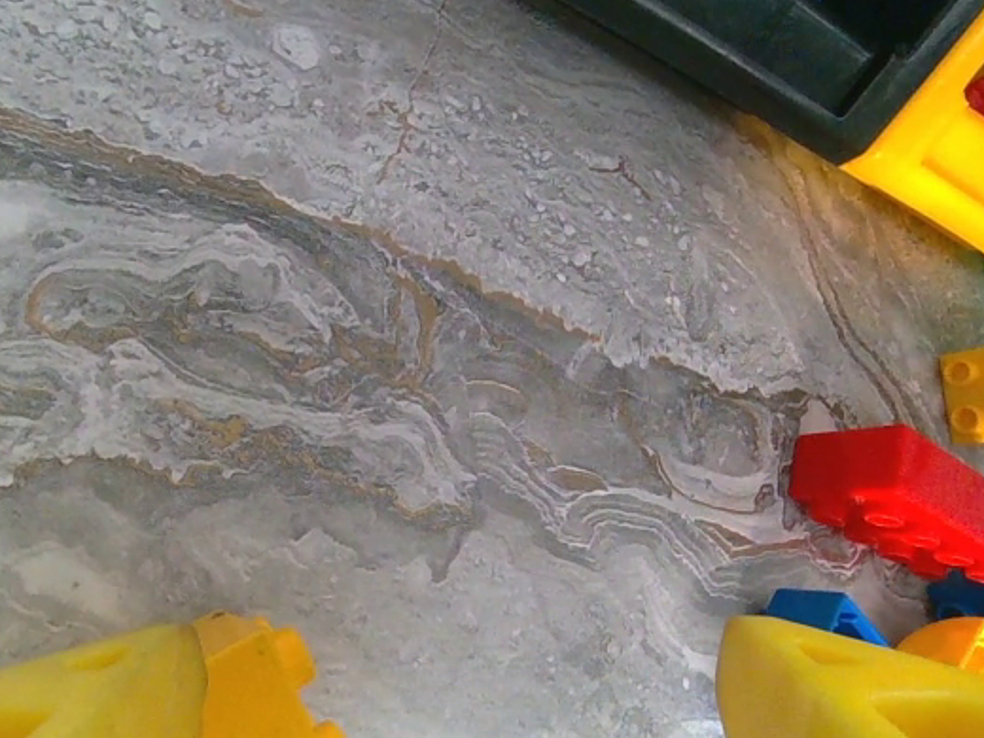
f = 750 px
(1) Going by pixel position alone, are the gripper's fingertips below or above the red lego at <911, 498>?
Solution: below
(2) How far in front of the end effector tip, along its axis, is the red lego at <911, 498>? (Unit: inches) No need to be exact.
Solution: 3
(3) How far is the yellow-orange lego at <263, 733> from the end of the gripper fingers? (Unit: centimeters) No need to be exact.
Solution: 3
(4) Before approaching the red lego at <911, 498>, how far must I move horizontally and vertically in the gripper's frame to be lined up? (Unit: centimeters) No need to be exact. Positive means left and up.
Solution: -11, -3
